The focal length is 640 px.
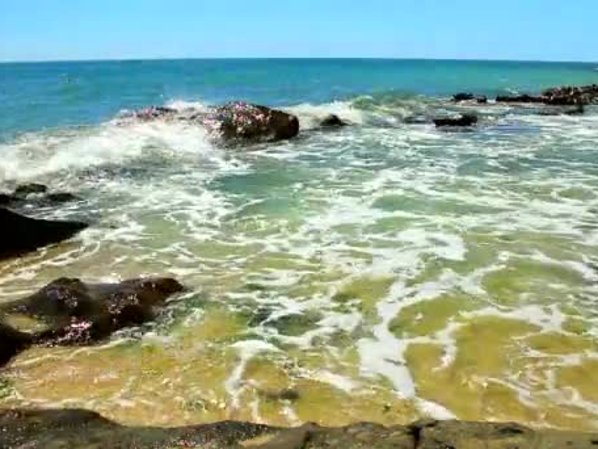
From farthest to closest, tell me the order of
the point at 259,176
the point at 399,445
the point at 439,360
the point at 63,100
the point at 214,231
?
the point at 63,100, the point at 259,176, the point at 214,231, the point at 439,360, the point at 399,445

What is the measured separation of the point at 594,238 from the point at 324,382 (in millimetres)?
5854

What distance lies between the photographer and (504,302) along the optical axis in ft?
23.0

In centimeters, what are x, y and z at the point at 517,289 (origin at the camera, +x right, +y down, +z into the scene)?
(250, 74, 739)

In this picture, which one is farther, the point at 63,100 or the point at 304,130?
the point at 63,100

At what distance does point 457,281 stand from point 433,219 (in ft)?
9.61

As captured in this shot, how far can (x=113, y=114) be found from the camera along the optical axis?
28927mm

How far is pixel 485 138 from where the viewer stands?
21.2 m

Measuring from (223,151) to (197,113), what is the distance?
160 inches

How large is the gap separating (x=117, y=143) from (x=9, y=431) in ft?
49.8

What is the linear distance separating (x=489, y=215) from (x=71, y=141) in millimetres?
12830

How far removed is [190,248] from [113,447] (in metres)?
5.52

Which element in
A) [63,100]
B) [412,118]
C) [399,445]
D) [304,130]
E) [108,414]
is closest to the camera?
[399,445]

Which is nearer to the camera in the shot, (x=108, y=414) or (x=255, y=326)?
(x=108, y=414)

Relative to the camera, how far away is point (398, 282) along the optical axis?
766 centimetres

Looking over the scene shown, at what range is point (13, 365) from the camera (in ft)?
17.6

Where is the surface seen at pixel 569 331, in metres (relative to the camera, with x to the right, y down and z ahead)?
(2.63, 1.04, 6.26)

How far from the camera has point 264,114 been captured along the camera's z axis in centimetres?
2070

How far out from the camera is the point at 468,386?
17.1 ft

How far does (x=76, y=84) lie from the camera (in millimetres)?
53729

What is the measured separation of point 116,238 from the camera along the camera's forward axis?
30.9 ft

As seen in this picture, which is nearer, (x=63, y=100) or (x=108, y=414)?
(x=108, y=414)

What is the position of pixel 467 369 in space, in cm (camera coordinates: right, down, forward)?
(144, 124, 550)
